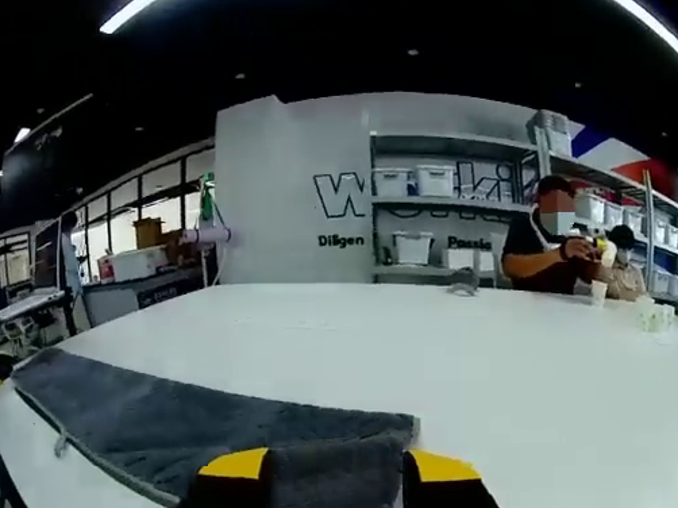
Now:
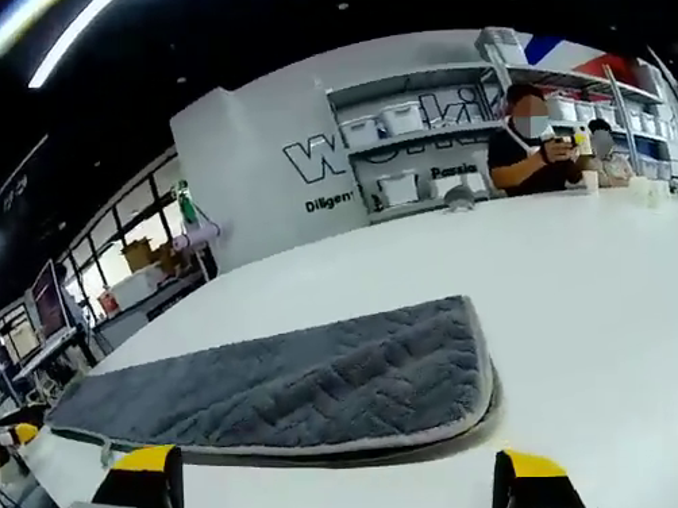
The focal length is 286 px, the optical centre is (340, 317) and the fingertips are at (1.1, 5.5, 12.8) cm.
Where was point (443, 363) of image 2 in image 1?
[367, 487]
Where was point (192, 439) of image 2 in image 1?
[137, 473]
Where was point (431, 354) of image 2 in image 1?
[361, 474]
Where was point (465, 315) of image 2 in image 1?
[406, 443]
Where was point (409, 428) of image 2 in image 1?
out of view
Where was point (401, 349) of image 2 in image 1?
[339, 458]
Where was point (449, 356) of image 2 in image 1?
[374, 482]
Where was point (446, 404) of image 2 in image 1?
out of view
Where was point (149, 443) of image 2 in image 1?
[99, 456]
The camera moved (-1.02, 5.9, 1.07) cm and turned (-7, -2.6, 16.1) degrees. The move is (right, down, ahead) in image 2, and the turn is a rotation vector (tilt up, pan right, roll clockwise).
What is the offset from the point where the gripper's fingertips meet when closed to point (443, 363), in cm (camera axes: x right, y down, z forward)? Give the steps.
Same point in image 1: (367, 487)
Lens distortion: too large to triangulate
Depth by eye ≈ 17.9 cm
Right of the camera ≈ 6.8 cm
Down from the camera ≈ 3.1 cm
From the fingertips = (right, down, depth) - fingertips = (6.8, 3.1, 17.9) - (1.1, 5.5, 12.8) = (5.7, -2.4, 5.1) cm
If I closed now, would that point be between the fingertips? no
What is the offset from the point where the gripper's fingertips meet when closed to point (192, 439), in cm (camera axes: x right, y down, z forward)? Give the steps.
Same point in image 1: (137, 473)
Lens distortion: too large to triangulate
Depth by eye ≈ 18.9 cm
Right of the camera ≈ -11.7 cm
Down from the camera ≈ 9.7 cm
From the fingertips = (right, down, depth) - fingertips = (-11.7, 9.7, 18.9) - (1.1, 5.5, 12.8) = (-12.8, 4.2, 6.1) cm
If I closed now, would that point be between the fingertips? no
